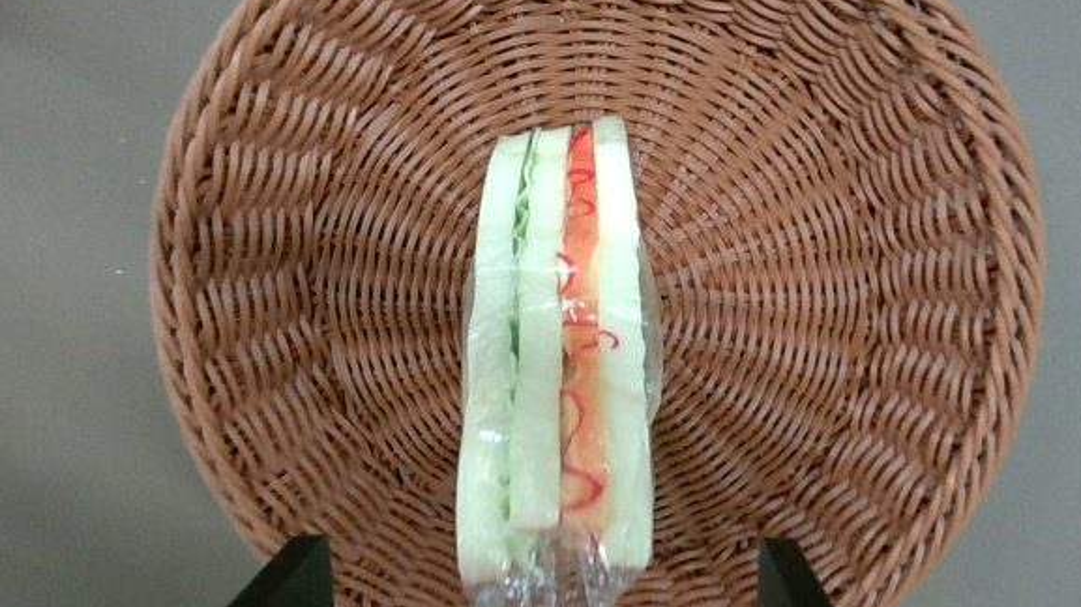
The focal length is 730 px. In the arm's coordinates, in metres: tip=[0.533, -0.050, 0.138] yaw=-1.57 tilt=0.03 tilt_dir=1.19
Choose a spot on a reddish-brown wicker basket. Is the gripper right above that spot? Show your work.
Reddish-brown wicker basket: pixel (845, 177)
Where the gripper would land: (554, 529)
Error right in the image ≈ 0.101 m
Error up in the image ≈ 0.085 m
Image right, in the arm's axes = (cos(yaw), sin(yaw)) = (cos(-1.57), sin(-1.57)) = (0.001, -1.000)
Image up, in the arm's axes = (-sin(yaw), cos(yaw)) = (1.000, 0.001)
Move = error right · image right + error up · image up = 0.101 · (0.001, -1.000) + 0.085 · (1.000, 0.001) = (0.085, -0.101) m
Goal = tip + move = (0.533, -0.050) + (0.085, -0.101) = (0.618, -0.151) m
Length of the move = √(0.085² + (-0.101)²) = 0.132 m
Lined up (within 0.02 m)? 0.132 ≥ 0.02, so no
